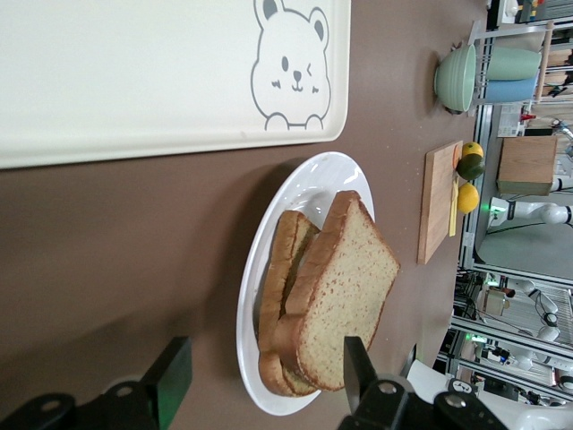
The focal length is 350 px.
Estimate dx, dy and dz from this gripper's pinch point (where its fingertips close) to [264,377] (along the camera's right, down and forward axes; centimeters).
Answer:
(-0.7, 5.1, 8.2)

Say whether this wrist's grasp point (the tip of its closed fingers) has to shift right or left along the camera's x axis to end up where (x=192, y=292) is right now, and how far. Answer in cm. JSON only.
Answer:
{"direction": "left", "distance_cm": 5.1}

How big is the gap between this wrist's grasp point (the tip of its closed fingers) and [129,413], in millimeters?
76

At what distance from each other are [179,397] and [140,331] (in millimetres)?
65

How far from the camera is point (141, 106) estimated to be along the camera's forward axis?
0.567ft

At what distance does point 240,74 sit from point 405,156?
0.403 m

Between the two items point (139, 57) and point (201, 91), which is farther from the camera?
point (201, 91)

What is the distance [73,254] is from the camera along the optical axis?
157 millimetres

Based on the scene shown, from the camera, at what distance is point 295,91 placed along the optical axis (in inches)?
11.06

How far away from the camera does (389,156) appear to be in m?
0.500

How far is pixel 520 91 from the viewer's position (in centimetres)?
87.7

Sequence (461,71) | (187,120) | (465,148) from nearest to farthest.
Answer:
(187,120) < (461,71) < (465,148)

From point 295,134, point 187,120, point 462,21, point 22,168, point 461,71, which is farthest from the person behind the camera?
point 462,21

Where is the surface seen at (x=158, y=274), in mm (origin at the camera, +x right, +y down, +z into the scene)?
(-74, 32, 197)

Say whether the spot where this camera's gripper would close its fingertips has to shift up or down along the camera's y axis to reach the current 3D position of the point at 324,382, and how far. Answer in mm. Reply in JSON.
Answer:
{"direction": "down", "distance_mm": 61}

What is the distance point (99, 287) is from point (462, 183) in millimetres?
1041

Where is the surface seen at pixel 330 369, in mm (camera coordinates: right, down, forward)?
(32, 115, 264)

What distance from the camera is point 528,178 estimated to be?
245.4 centimetres

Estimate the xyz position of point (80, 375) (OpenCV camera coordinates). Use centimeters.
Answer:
(-10.1, 7.6, 16.6)

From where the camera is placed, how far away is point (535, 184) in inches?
96.80

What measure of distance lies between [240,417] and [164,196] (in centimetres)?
19.4

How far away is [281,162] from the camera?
281mm

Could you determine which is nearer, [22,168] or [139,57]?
[22,168]

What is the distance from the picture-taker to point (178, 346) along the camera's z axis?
144mm

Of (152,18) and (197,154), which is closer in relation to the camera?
(152,18)

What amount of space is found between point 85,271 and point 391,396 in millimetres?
143

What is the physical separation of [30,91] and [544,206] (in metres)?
2.740
